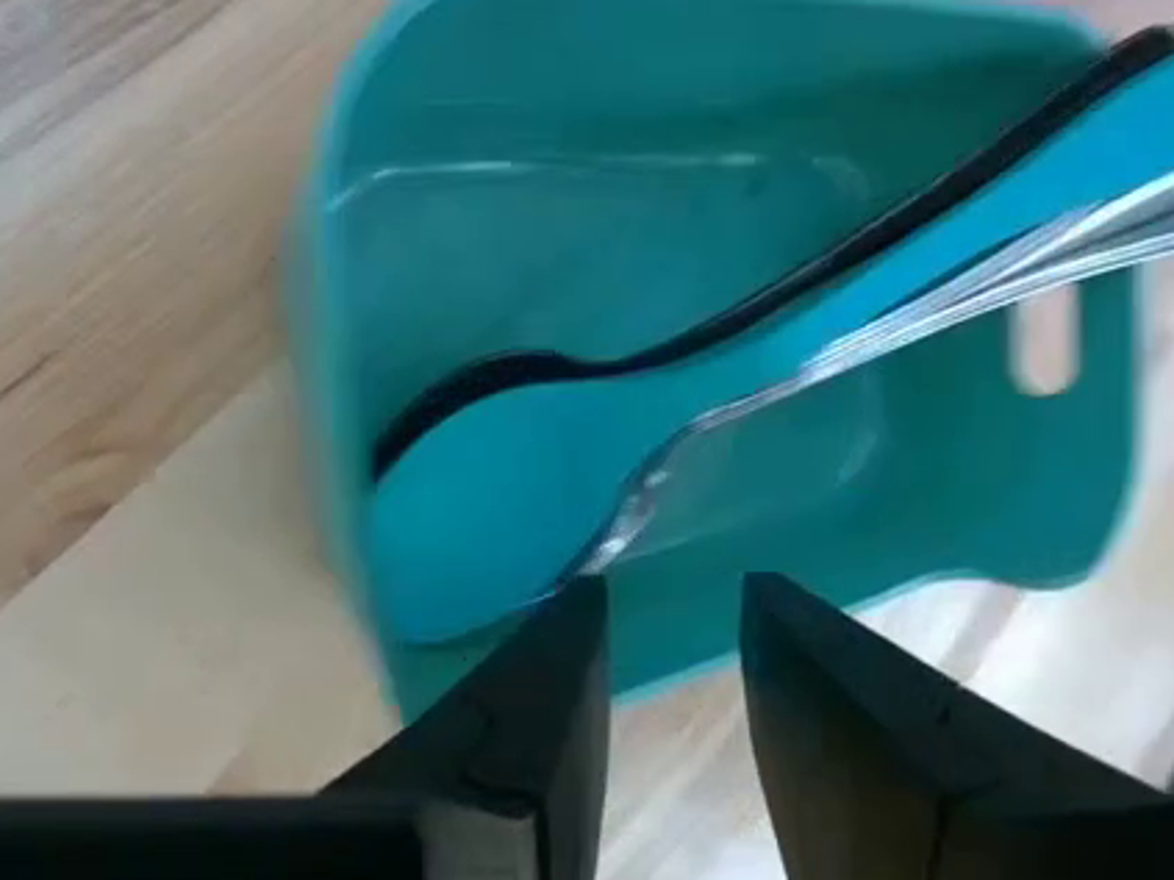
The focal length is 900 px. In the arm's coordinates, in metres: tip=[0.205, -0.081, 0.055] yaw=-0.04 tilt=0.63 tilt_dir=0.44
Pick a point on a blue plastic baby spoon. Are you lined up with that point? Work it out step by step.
Blue plastic baby spoon: at (517, 492)
Going straight down, the gripper lands at: (509, 555)
Offset right in the picture: about 0.003 m
Offset up in the picture: about 0.011 m
Picture right, in the arm's axes = (cos(yaw), sin(yaw)) = (cos(-0.04), sin(-0.04)) = (0.999, -0.040)
Picture up, in the arm's axes = (-sin(yaw), cos(yaw)) = (0.040, 0.999)
Move = offset right * picture right + offset up * picture up = 0.003 * (0.999, -0.040) + 0.011 * (0.040, 0.999) = (0.003, 0.011) m
Goal = tip + move = (0.205, -0.081) + (0.003, 0.011) = (0.208, -0.070) m
Distance to move = sqrt(0.003^2 + 0.011^2) = 0.011 m
Lined up (within 0.02 m)? 0.011 < 0.02, so yes
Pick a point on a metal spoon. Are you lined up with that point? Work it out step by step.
Metal spoon: at (1056, 254)
Going straight down, the gripper lands at: (509, 555)
Offset right in the picture: about 0.091 m
Offset up in the picture: about 0.052 m
Picture right, in the arm's axes = (cos(yaw), sin(yaw)) = (cos(-0.04), sin(-0.04)) = (0.999, -0.040)
Picture up, in the arm's axes = (-sin(yaw), cos(yaw)) = (0.040, 0.999)
Move = offset right * picture right + offset up * picture up = 0.091 * (0.999, -0.040) + 0.052 * (0.040, 0.999) = (0.093, 0.048) m
Goal = tip + move = (0.205, -0.081) + (0.093, 0.048) = (0.298, -0.033) m
Distance to move = sqrt(0.093^2 + 0.048^2) = 0.105 m
Lined up (within 0.02 m)? 0.105 >= 0.02, so no
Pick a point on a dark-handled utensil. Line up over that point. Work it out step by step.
Dark-handled utensil: at (911, 215)
Going straight down, the gripper lands at: (509, 555)
Offset right in the picture: about 0.066 m
Offset up in the picture: about 0.059 m
Picture right, in the arm's axes = (cos(yaw), sin(yaw)) = (cos(-0.04), sin(-0.04)) = (0.999, -0.040)
Picture up, in the arm's axes = (-sin(yaw), cos(yaw)) = (0.040, 0.999)
Move = offset right * picture right + offset up * picture up = 0.066 * (0.999, -0.040) + 0.059 * (0.040, 0.999) = (0.068, 0.056) m
Goal = tip + move = (0.205, -0.081) + (0.068, 0.056) = (0.273, -0.025) m
Distance to move = sqrt(0.068^2 + 0.056^2) = 0.088 m
Already lined up (within 0.02 m)? 0.088 >= 0.02, so no
